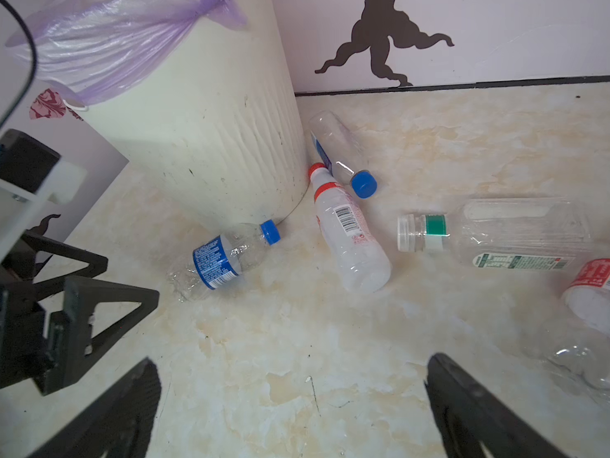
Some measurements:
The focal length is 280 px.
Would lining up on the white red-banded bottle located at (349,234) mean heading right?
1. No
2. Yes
2
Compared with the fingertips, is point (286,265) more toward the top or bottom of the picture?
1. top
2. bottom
1
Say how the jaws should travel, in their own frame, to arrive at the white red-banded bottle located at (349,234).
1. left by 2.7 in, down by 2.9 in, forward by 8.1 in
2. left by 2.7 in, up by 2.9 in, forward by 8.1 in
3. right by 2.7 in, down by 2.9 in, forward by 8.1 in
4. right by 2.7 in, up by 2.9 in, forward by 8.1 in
3
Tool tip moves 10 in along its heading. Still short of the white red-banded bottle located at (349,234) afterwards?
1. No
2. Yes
1
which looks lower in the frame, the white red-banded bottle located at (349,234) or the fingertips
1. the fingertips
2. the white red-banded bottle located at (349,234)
1
